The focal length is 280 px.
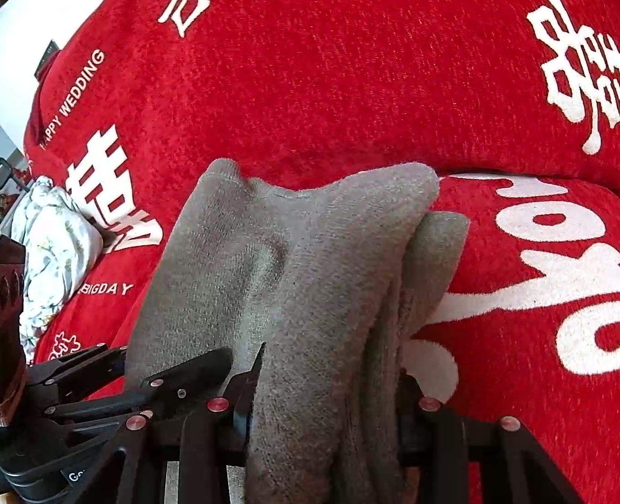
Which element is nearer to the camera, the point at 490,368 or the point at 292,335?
the point at 292,335

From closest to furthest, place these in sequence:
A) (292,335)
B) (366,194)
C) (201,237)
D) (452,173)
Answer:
1. (292,335)
2. (366,194)
3. (201,237)
4. (452,173)

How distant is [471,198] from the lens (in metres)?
0.267

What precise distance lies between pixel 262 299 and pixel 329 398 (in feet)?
0.274

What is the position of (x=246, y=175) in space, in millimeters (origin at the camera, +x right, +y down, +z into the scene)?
(-87, -106, 373)

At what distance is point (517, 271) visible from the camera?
186 millimetres

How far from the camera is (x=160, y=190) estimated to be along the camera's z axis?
1.422 ft

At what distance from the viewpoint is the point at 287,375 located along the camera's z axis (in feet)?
0.257

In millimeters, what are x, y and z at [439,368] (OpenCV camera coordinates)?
(84, 75, 158)

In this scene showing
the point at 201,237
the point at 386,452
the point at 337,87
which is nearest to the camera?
the point at 386,452

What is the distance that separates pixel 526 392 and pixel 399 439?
0.423ft

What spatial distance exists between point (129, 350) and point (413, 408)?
0.510 ft

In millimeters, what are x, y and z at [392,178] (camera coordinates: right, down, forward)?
(38, -35, 126)

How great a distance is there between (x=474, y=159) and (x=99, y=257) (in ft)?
2.596

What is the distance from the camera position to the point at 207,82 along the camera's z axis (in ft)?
0.971

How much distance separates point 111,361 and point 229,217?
0.130 meters

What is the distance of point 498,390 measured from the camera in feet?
0.436

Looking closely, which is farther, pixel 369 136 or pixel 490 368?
pixel 369 136

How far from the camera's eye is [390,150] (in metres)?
0.284

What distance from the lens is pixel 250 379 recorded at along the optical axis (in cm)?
8.8

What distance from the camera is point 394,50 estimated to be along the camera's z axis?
0.215 metres

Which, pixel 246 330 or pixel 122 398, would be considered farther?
pixel 246 330

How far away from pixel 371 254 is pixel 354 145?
23.0 cm
